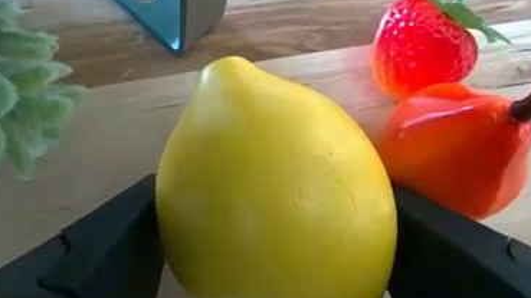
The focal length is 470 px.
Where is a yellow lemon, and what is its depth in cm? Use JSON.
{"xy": [275, 206], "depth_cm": 7.4}
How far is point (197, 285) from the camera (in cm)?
8.3
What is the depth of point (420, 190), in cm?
9.7
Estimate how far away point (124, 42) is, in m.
0.12
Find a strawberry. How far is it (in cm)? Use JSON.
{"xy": [426, 52], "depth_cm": 10.8}
